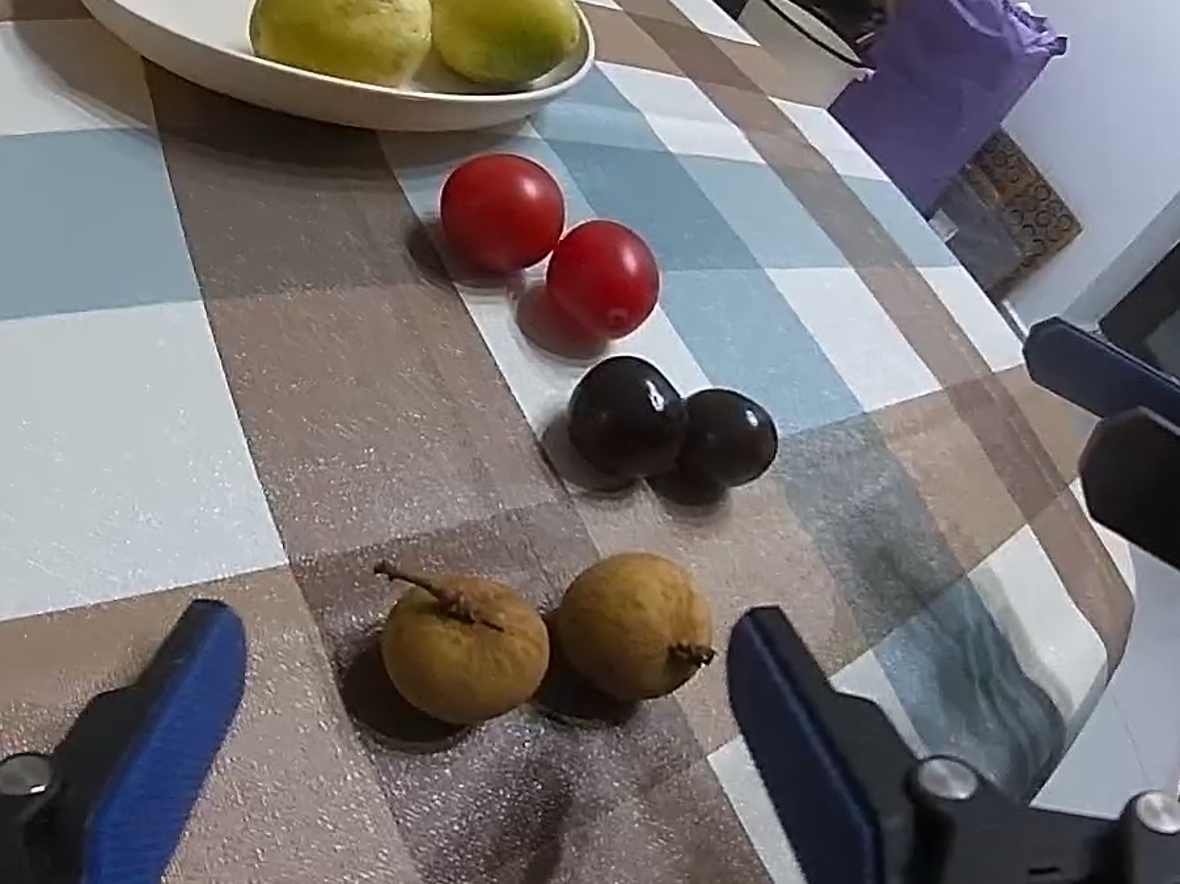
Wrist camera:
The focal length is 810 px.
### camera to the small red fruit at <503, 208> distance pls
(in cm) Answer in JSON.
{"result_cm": 19.3}

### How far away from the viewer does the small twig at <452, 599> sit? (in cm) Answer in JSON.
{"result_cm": 12.2}

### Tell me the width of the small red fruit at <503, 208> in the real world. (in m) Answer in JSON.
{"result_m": 0.031}

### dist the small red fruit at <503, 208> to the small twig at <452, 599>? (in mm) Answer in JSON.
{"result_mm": 105}

